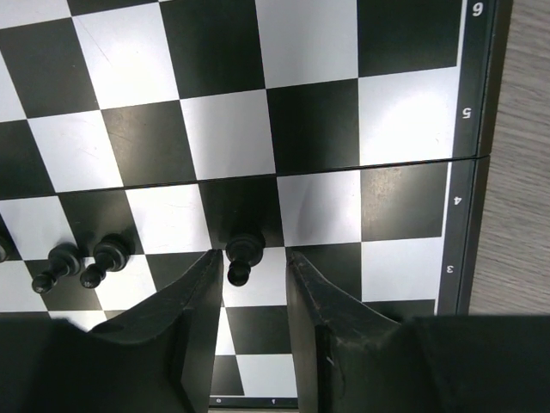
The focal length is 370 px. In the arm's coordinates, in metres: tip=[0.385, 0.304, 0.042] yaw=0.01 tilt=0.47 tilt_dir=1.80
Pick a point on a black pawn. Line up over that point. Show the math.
Black pawn: pixel (244, 247)
Going straight down, the gripper lands at: (251, 255)
Gap right in the picture ≈ -0.004 m
Gap up in the picture ≈ 0.002 m
Picture right, in the arm's axes = (cos(yaw), sin(yaw)) = (cos(0.01), sin(0.01)) = (1.000, 0.010)
Picture up, in the arm's axes = (-sin(yaw), cos(yaw)) = (-0.010, 1.000)
Move = gap right · picture right + gap up · picture up = -0.004 · (1.000, 0.010) + 0.002 · (-0.010, 1.000) = (-0.004, 0.002) m
Target = tip + move = (0.385, 0.304) + (-0.004, 0.002) = (0.381, 0.306) m
Distance to move = √((-0.004)² + 0.002²) = 0.004 m
Lined up before moving (within 0.02 m)? 0.004 < 0.02, so yes
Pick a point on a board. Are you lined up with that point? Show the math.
Board: pixel (158, 122)
Going straight down, the gripper lands at: (251, 255)
Gap right in the picture ≈ -0.036 m
Gap up in the picture ≈ 0.051 m
Picture right, in the arm's axes = (cos(yaw), sin(yaw)) = (cos(0.01), sin(0.01)) = (1.000, 0.010)
Picture up, in the arm's axes = (-sin(yaw), cos(yaw)) = (-0.010, 1.000)
Move = gap right · picture right + gap up · picture up = -0.036 · (1.000, 0.010) + 0.051 · (-0.010, 1.000) = (-0.037, 0.051) m
Target = tip + move = (0.385, 0.304) + (-0.037, 0.051) = (0.348, 0.355) m
Distance to move = √((-0.037)² + 0.051²) = 0.063 m
Lined up (within 0.02 m)? 0.063 ≥ 0.02, so no
